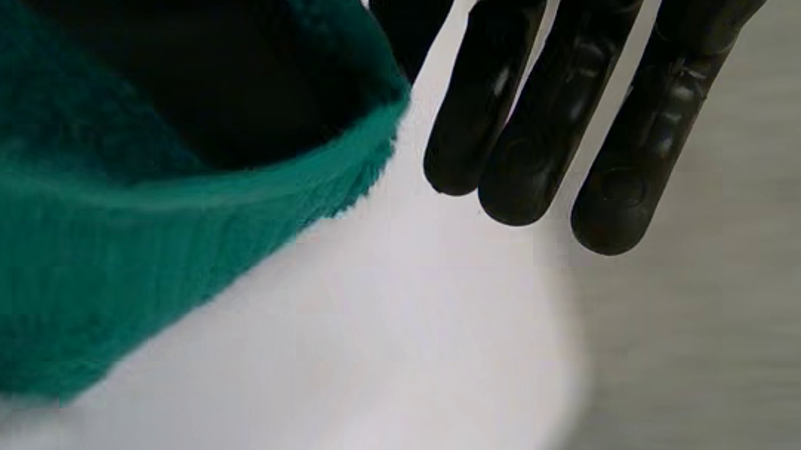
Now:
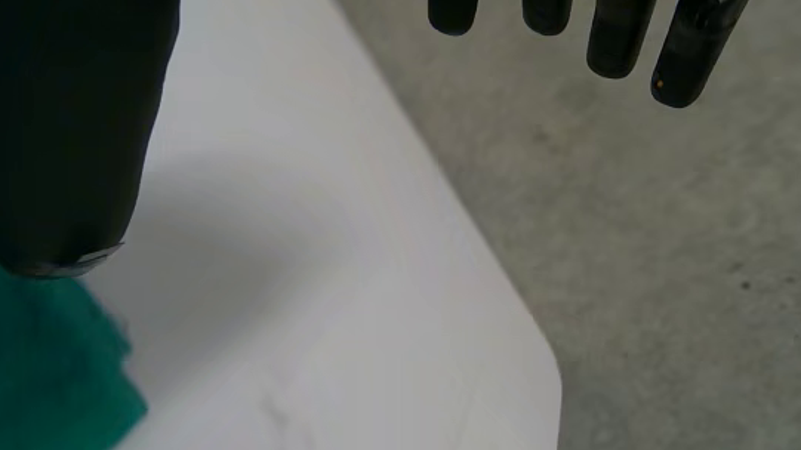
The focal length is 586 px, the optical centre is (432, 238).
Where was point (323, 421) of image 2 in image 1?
[323, 382]
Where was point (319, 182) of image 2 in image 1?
[389, 185]
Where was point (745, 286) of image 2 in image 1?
[755, 385]
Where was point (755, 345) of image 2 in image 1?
[747, 440]
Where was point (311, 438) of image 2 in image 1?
[309, 393]
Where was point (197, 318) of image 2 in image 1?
[253, 282]
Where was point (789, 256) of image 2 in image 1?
out of view
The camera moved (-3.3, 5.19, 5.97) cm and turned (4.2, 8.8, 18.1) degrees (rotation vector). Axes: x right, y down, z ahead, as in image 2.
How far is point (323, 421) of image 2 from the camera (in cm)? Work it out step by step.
Match in image 1: (323, 382)
Lens distortion: small
Without the rotation = (323, 382) rotated by (-4.2, -8.8, -18.1) degrees = (285, 477)
Shift in y = 477 - 421 = 56 px
Pixels from centre = 477 - 238 = 239 px
Depth = (focal length * move down - pixels from centre * move ahead) / shift = (586 * 5.19 - 239 * 5.97) / 56 = (3041.34 - 1426.83) / 56 = 1614.51 / 56 = 28.8 cm
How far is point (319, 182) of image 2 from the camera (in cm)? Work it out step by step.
Match in image 1: (389, 185)
Lens distortion: small
Without the rotation = (389, 185) rotated by (-4.2, -8.8, -18.1) degrees = (290, 257)
Shift in y = 257 - 182 = 75 px
Pixels from centre = 257 - 238 = 19 px
Depth = (focal length * move down - pixels from centre * move ahead) / shift = (586 * 5.19 - 19 * 5.97) / 75 = (3041.34 - 113.43) / 75 = 2927.91 / 75 = 39.0 cm
